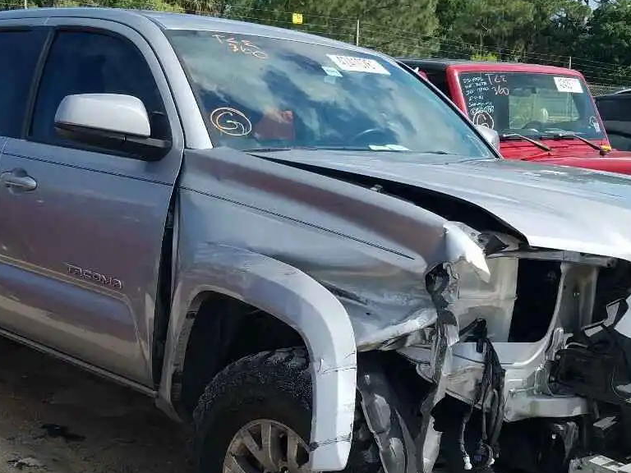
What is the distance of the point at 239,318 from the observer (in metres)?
3.26

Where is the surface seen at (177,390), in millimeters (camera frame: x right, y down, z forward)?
(-485, 544, 3418)

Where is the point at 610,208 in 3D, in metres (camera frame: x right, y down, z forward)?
(0.86, -0.08, 2.89)

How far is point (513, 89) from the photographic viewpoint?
778cm

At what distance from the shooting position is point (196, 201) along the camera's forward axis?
3358mm

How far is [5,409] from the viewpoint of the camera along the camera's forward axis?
4979 millimetres

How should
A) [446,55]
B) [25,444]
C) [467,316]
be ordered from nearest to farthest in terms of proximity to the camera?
[467,316]
[25,444]
[446,55]

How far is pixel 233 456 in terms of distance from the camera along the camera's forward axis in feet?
9.93

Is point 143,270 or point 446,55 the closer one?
point 143,270

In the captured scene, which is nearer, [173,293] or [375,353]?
[375,353]

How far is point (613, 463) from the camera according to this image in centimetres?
262

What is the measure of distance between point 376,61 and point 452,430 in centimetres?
234

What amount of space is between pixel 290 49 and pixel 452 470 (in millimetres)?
2145

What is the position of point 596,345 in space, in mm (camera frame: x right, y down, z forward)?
(769, 299, 2678)

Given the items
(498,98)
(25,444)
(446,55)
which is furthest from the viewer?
(446,55)

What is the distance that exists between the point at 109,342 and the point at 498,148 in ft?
6.64

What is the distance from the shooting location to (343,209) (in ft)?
9.64

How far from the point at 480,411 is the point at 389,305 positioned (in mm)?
384

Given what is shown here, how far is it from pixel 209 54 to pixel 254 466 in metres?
1.67

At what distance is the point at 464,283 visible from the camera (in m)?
2.69

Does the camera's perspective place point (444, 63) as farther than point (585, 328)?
Yes

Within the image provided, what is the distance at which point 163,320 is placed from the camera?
11.3ft

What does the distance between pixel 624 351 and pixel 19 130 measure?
9.13 ft
